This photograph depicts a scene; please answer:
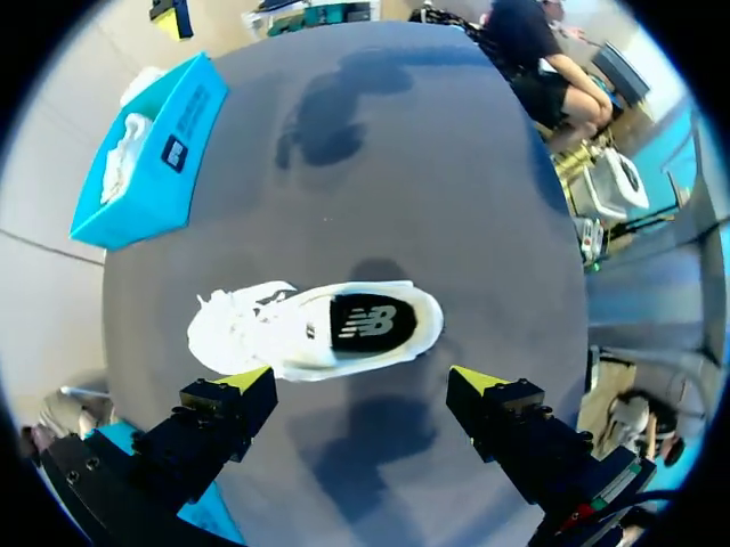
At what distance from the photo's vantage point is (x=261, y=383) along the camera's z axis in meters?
0.084

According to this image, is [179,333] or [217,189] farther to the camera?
[217,189]

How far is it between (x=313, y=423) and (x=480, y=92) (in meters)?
0.635

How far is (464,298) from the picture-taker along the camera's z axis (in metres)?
0.279

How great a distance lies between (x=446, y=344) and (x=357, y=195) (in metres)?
0.220

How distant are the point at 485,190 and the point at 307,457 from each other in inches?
17.63

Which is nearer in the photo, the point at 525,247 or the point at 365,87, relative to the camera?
the point at 525,247

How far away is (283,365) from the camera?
0.188 meters

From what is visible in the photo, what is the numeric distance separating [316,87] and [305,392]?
513 millimetres

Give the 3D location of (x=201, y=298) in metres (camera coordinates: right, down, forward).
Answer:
(-0.235, 0.028, 0.293)

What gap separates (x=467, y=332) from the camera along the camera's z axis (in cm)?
27.3

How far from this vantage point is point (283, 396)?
26.9 centimetres

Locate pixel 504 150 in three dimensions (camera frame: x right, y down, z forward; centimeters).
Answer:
(23.4, -21.2, 30.8)

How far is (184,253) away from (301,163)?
234 mm

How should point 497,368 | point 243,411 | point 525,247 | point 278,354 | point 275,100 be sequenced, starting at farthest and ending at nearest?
point 275,100 > point 525,247 > point 497,368 > point 278,354 > point 243,411

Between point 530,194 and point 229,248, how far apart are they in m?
0.461

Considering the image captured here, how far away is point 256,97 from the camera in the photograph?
0.354 m

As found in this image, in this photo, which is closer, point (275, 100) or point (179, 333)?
point (179, 333)

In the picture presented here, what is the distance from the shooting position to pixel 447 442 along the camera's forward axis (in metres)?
0.251

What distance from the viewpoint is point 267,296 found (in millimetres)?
252

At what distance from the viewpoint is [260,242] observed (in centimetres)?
30.1

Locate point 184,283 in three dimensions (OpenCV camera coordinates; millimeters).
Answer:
(-276, 7, 299)

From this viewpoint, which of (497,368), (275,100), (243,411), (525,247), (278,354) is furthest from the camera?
(275,100)
